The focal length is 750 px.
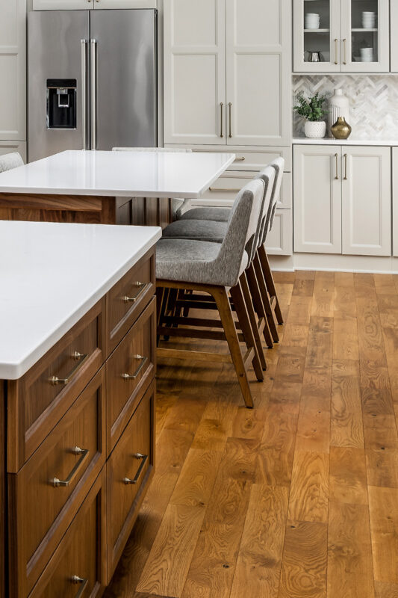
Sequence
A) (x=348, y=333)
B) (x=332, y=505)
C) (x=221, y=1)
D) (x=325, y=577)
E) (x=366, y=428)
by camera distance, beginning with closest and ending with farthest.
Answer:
1. (x=325, y=577)
2. (x=332, y=505)
3. (x=366, y=428)
4. (x=348, y=333)
5. (x=221, y=1)

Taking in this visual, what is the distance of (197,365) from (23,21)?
10.6 feet

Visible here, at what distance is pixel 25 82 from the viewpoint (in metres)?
5.48

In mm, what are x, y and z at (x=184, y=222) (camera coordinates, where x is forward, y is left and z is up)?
(3920, 78, 400)

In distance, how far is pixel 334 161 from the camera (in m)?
5.36

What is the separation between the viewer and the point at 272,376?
344 centimetres

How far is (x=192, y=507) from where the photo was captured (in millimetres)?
2295

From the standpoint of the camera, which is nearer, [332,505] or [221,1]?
[332,505]

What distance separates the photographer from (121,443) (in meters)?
1.79

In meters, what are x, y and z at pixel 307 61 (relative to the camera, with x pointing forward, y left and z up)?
(5.34, -0.77, 1.69)

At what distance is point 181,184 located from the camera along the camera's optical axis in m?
2.99

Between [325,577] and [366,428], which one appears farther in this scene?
[366,428]

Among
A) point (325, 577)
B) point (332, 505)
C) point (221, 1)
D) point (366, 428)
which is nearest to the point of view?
point (325, 577)

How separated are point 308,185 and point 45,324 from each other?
442 centimetres

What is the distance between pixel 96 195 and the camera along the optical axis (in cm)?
281

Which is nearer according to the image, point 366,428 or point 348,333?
point 366,428

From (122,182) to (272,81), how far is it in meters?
2.64

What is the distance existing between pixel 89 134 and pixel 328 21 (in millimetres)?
1869

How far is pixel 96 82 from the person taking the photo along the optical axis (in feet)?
17.5

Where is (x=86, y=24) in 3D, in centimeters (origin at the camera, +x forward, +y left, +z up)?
(528, 79, 193)

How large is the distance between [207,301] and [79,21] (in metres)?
2.50

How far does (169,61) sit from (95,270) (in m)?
4.06

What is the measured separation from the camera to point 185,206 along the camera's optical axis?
5039 millimetres
